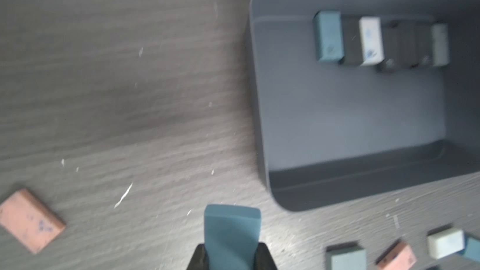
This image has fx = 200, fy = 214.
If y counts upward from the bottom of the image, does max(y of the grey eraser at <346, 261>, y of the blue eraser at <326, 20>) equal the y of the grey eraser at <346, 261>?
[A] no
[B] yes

A

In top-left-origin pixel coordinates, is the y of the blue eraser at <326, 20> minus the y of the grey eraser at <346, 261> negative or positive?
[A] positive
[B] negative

B

